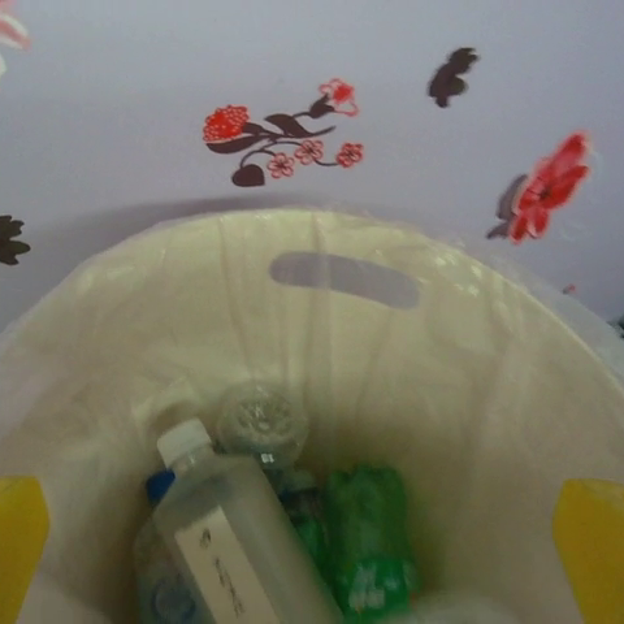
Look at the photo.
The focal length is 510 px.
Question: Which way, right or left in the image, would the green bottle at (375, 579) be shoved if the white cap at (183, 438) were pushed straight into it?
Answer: right

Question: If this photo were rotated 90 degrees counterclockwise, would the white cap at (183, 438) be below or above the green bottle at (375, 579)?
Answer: below

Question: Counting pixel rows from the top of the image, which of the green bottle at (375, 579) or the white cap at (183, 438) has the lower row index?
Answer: the white cap

